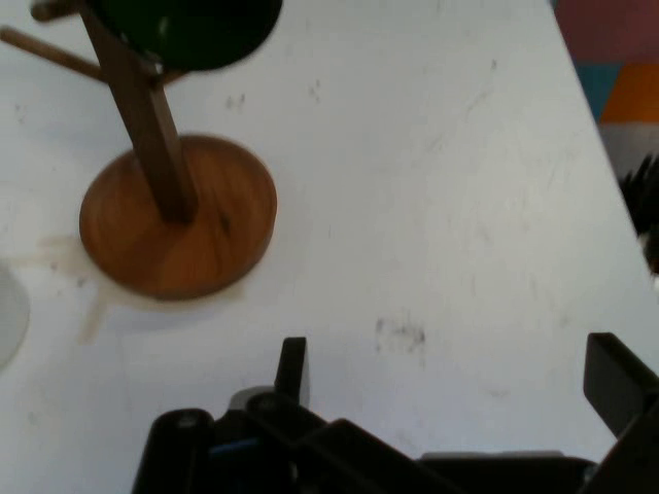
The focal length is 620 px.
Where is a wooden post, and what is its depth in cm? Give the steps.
Pixel: (140, 100)
Edge pixels: (123, 119), (166, 102)
Size in pixels = √((166 − 123)² + (119 − 102)²) = 46 px
True size ≈ 2.8 cm
Depth = focal length × true size / size in pixels = 620 × 2.8 / 46 = 37.7 cm
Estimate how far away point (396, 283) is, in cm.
44.8
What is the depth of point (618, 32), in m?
1.106
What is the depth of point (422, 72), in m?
0.574
